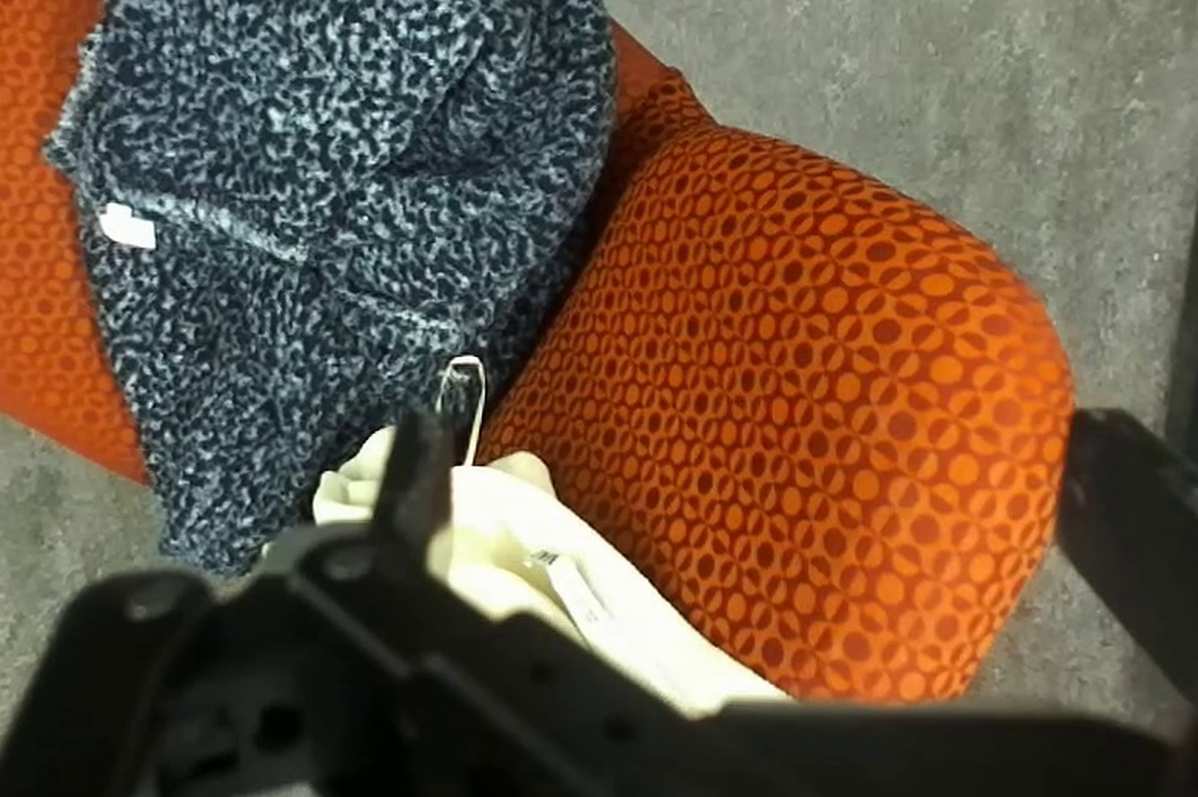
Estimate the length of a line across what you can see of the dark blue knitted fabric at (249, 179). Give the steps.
Actual size ≈ 35.8 cm
Opposite edges: (65, 110), (558, 297)
Size in pixels = √((558 - 65)² + (297 - 110)²) = 527 px
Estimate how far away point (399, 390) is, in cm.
75.2
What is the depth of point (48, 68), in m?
0.789
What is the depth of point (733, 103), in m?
1.385
